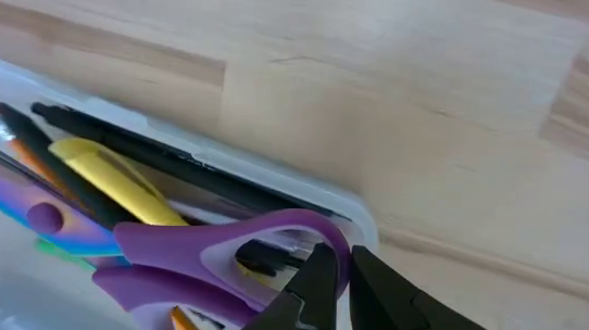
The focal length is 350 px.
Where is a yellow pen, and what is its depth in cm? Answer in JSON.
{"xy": [97, 163], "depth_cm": 14.4}
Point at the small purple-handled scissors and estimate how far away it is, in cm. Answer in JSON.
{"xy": [184, 273], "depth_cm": 10.1}
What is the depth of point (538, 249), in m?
0.143
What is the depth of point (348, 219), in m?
0.152
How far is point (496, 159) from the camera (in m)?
0.135
